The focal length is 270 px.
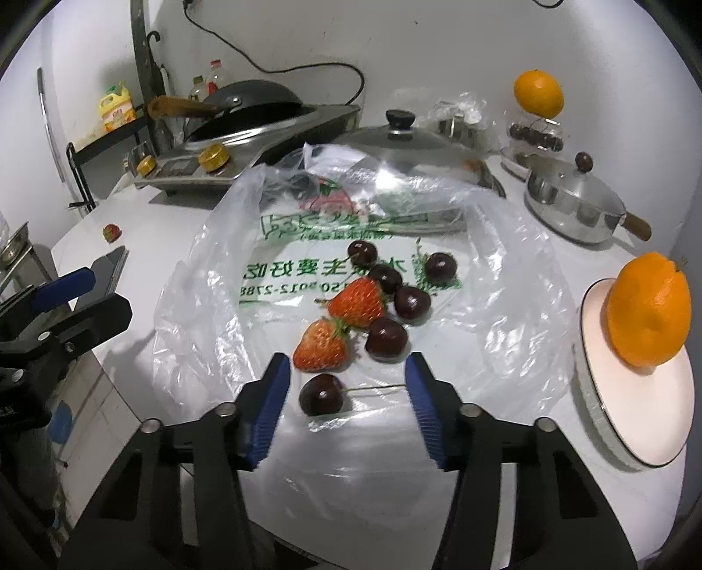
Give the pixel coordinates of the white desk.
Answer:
(504, 474)

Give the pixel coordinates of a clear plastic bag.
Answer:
(210, 316)

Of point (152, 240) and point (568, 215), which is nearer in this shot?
point (568, 215)

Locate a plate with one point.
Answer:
(631,417)

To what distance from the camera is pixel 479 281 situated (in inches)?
8.08

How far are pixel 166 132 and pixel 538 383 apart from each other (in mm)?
1274

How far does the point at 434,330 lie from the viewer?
0.190m

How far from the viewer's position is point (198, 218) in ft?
1.125

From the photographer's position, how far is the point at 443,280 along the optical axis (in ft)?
0.698

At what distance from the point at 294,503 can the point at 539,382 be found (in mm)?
157

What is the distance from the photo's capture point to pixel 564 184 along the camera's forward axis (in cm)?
23.7

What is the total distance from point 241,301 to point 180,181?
0.243m

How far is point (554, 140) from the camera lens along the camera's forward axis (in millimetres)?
305

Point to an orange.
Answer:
[649, 309]

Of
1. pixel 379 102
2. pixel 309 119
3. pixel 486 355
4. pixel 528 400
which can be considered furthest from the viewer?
pixel 379 102

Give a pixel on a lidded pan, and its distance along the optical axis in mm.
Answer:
[394, 140], 311 mm

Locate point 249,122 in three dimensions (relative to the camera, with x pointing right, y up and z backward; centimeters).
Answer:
(-17.2, 28.8, -38.6)

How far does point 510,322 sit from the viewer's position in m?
0.159

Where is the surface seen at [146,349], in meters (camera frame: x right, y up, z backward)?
(-0.180, -0.056, -0.188)

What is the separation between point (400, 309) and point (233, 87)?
0.562 meters

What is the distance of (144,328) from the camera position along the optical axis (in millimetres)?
205
